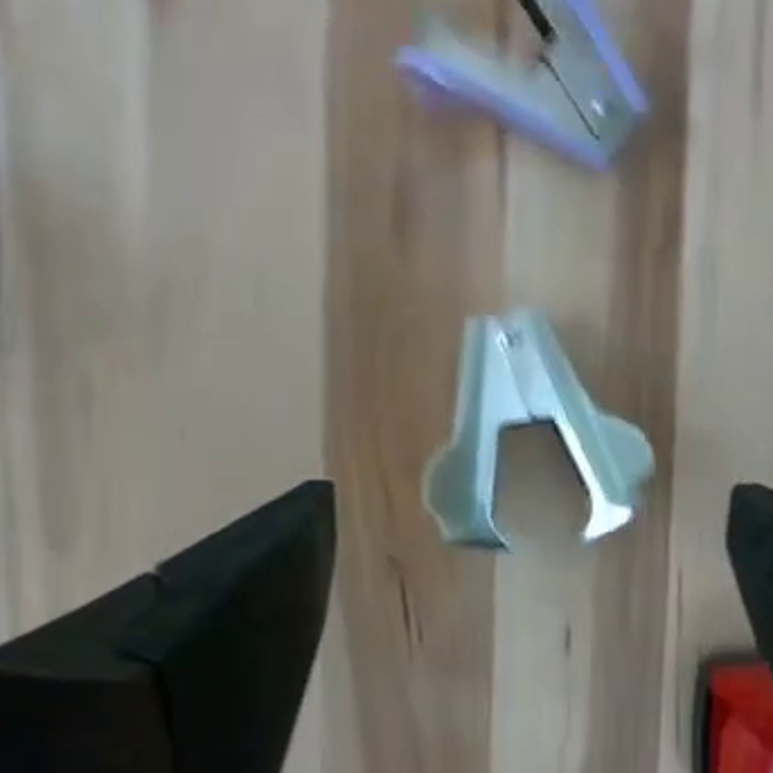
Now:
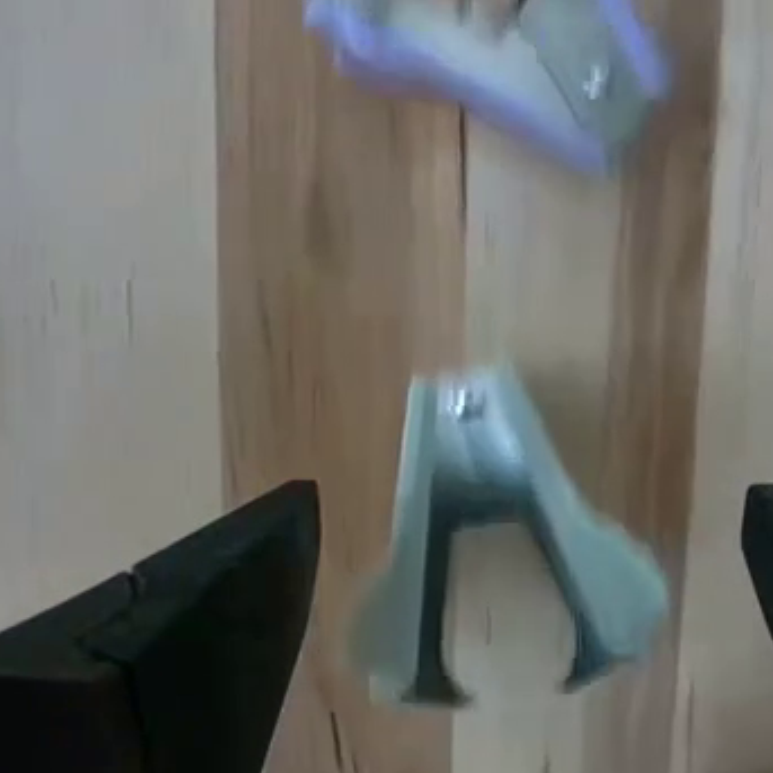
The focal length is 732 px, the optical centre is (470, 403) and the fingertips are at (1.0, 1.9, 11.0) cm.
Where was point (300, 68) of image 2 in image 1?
[387, 103]
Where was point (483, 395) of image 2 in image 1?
[520, 327]
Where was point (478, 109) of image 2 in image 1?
[516, 129]
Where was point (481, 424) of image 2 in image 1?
[518, 349]
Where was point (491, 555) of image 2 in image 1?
[525, 444]
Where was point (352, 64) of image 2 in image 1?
[426, 97]
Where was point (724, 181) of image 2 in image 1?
[694, 180]
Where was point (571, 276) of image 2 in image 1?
[582, 251]
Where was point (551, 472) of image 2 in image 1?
[570, 383]
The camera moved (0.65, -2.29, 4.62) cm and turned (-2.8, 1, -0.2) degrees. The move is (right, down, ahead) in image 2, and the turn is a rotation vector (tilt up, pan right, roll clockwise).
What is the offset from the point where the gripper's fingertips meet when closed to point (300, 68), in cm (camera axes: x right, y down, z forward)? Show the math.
In image 1: (387, 103)
Lens distortion: small
Without the rotation = (387, 103) rotated by (2.8, -1, 0.2) degrees = (373, 59)
Parallax in x = 373 - 300 = 73 px
Pixels from centre = 373 - 470 = -97 px
Depth = (focal length * move right - pixels from centre * move ahead) / parallax = (732 * 0.65 - (-97) * 4.62) / 73 = (475.8 - (-448.14)) / 73 = 923.94 / 73 = 12.7 cm
Right of the camera = (x - centre x) * depth / focal length = (300 - 470) * 12.7 / 732 = -2.9 cm
Down from the camera = (y - centre y) * depth / focal length = (68 - 403) * 12.7 / 732 = -5.8 cm
From the fingertips = (right, down, depth) - fingertips = (-2.9, -5.8, 12.7) - (1.0, 1.9, 11.0) = (-3.9, -7.7, 1.7) cm
Is that point where the fingertips would close? no
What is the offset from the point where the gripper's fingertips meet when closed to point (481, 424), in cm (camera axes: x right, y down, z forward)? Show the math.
In image 1: (518, 349)
Lens distortion: small
Without the rotation = (518, 349) rotated by (2.8, -1, 0.2) degrees = (506, 313)
Parallax in y = 313 - 424 = -111 px
Pixels from centre = 313 - 403 = -90 px
Depth = (focal length * move down - pixels from centre * move ahead) / parallax = (732 * (-2.29) - (-90) * 4.62) / (-111) = (-1676.28 - (-415.8)) / (-111) = -1260.48 / (-111) = 11.4 cm
Right of the camera = (x - centre x) * depth / focal length = (481 - 470) * 11.4 / 732 = 0.2 cm
Down from the camera = (y - centre y) * depth / focal length = (424 - 403) * 11.4 / 732 = 0.3 cm
From the fingertips = (right, down, depth) - fingertips = (0.2, 0.3, 11.4) - (1.0, 1.9, 11.0) = (-0.8, -1.6, 0.4) cm
Is that point where the fingertips would close? maybe
